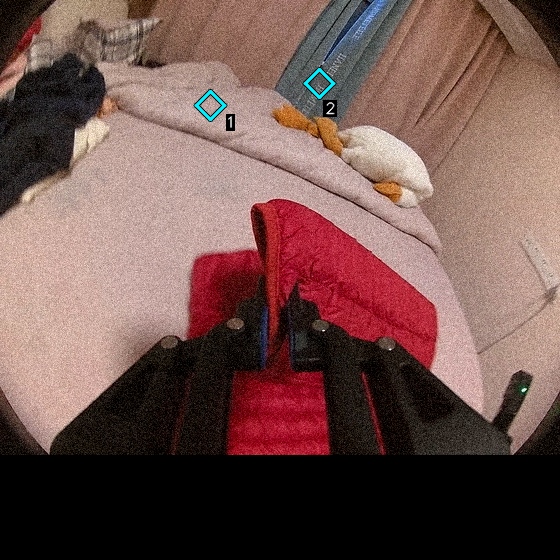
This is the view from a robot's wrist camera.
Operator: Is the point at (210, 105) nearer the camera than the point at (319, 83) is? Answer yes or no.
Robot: yes
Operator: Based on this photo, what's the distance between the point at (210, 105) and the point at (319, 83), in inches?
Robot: Roughly 31.6 inches.
